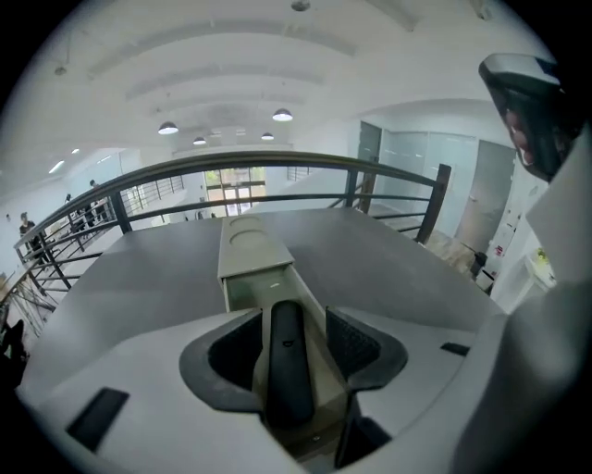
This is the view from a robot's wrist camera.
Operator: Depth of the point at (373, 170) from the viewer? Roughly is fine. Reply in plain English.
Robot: The point at (373, 170) sits about 82 centimetres away.
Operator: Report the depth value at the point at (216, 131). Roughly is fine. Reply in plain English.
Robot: Maybe 474 centimetres.
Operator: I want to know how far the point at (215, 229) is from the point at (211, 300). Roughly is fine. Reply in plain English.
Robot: Roughly 36 centimetres.
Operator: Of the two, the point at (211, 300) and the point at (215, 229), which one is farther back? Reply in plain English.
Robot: That would be the point at (215, 229).
